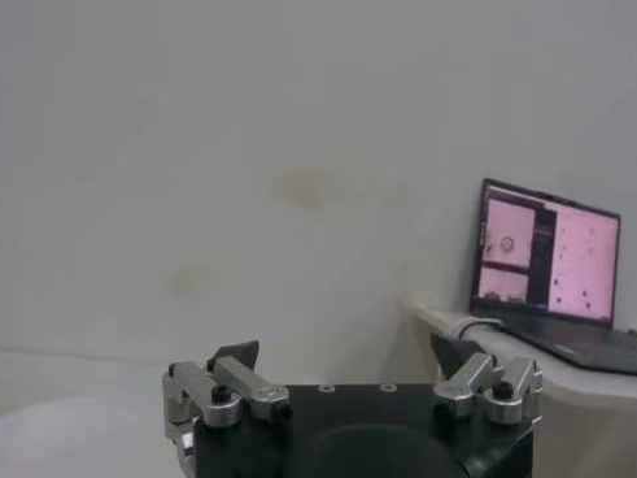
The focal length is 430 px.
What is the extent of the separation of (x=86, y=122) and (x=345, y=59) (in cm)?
42.5

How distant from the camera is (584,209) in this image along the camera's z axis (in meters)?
0.885

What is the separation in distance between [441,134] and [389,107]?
0.114m

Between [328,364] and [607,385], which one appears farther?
[328,364]

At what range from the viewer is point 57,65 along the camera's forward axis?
0.631 meters

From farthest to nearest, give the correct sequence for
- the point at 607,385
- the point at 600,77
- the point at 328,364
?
the point at 600,77 > the point at 328,364 > the point at 607,385

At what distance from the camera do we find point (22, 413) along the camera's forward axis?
0.432 meters

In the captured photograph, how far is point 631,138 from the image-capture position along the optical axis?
919 millimetres

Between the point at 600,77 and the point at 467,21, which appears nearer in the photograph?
the point at 467,21

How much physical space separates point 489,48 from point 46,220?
32.30 inches

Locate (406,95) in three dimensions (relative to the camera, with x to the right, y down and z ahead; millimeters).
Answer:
(159, -258, 770)

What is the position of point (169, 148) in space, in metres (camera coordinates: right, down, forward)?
(-0.230, -0.139, 0.666)

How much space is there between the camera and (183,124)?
0.670 metres

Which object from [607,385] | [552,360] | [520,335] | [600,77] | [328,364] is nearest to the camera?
[607,385]

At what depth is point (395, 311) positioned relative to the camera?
30.80 inches

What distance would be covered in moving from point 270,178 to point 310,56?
0.216 meters

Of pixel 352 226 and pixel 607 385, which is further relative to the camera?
pixel 352 226

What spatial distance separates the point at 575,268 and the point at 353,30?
2.095 feet

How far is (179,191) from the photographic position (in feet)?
2.208

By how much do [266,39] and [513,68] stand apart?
0.482 meters

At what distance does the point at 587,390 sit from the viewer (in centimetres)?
46.0

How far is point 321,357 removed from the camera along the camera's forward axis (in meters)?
0.747

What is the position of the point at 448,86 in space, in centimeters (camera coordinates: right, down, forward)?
(24.2, -28.3, 79.2)
